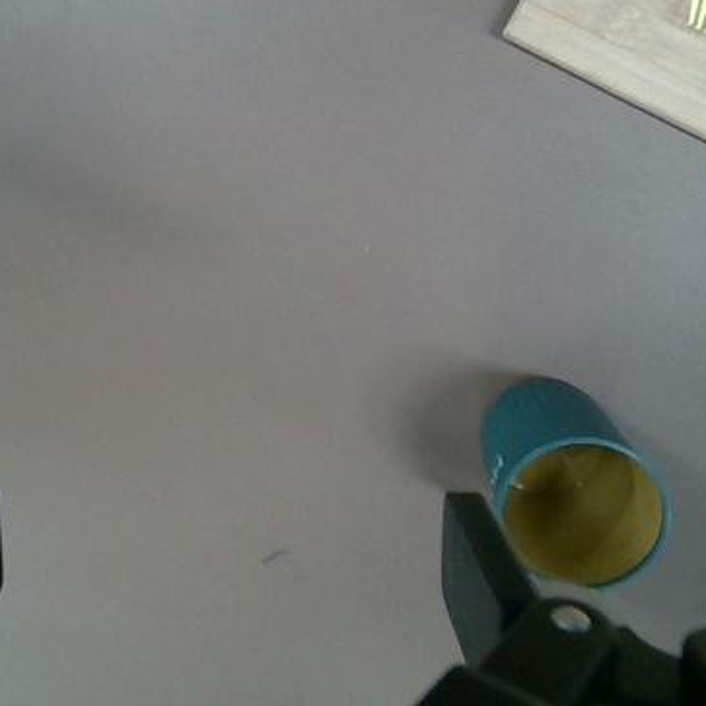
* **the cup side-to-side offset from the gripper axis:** Right 19 cm.
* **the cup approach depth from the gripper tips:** 26 cm.
